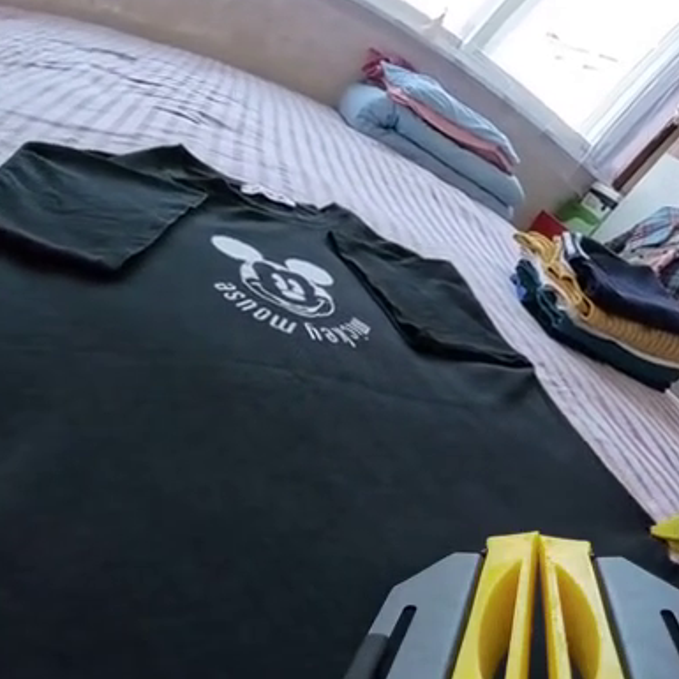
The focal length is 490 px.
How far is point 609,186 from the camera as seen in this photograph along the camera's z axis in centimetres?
223.8

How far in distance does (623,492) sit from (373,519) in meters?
0.304

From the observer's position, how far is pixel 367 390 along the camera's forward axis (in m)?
0.356

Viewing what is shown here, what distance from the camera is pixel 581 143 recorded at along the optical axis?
2288mm

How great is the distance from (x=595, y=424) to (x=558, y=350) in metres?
0.210

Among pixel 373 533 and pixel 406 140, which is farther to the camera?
pixel 406 140

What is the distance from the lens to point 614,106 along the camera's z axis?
7.634 ft

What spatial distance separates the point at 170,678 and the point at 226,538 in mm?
66

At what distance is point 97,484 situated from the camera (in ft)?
0.666

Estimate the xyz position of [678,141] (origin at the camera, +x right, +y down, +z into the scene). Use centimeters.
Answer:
(135.0, -101.1, 188.2)

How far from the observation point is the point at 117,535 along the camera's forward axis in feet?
0.609

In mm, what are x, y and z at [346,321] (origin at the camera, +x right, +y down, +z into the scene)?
(6, -15, 440)

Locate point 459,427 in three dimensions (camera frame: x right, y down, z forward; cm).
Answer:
(9.1, 6.6, 37.4)

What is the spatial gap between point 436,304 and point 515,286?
1.386 ft

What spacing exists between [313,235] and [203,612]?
0.486 meters

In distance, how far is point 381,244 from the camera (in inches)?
27.23

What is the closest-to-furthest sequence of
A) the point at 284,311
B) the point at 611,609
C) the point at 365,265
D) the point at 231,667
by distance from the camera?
the point at 611,609 < the point at 231,667 < the point at 284,311 < the point at 365,265

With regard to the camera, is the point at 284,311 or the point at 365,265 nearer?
the point at 284,311

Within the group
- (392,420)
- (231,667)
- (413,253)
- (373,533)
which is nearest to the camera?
(231,667)

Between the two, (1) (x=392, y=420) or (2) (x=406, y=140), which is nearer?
(1) (x=392, y=420)

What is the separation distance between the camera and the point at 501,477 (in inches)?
13.22

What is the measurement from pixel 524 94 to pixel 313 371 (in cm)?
223.7

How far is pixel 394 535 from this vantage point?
24.1cm
